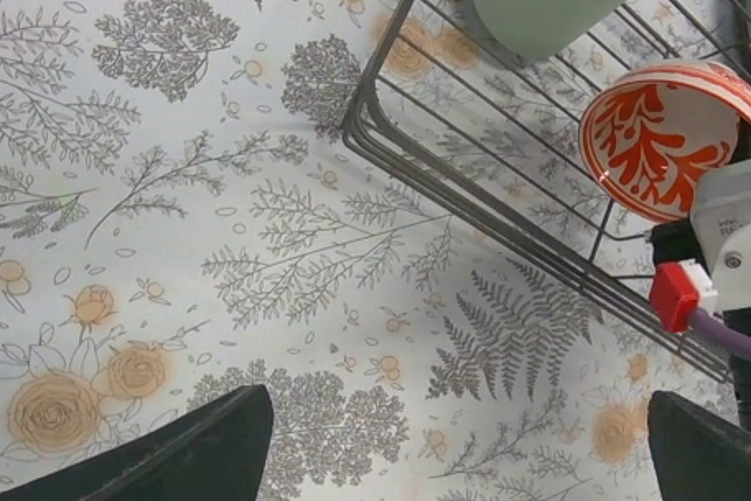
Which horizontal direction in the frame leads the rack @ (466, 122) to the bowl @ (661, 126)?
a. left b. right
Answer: b
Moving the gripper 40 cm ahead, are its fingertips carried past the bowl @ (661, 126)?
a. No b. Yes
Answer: b
